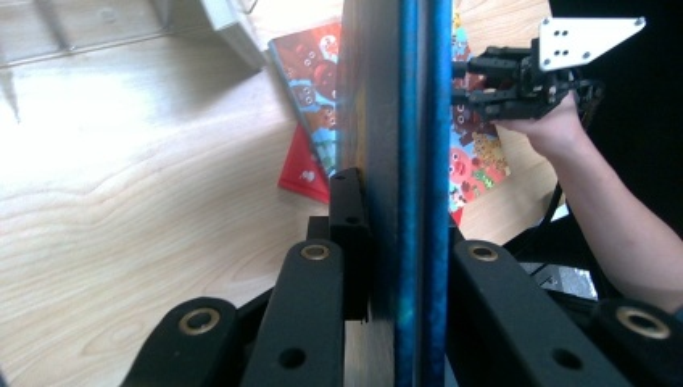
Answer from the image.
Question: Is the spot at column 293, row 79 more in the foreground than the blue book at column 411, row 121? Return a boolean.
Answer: False

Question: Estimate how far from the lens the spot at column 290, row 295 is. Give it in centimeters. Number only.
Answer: 6.2

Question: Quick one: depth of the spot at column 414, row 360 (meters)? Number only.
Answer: 0.066

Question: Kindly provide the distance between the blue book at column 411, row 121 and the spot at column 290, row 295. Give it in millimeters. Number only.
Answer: 38

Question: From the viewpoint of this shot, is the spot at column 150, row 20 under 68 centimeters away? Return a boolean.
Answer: True

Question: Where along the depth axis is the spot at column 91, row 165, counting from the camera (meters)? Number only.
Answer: 0.283

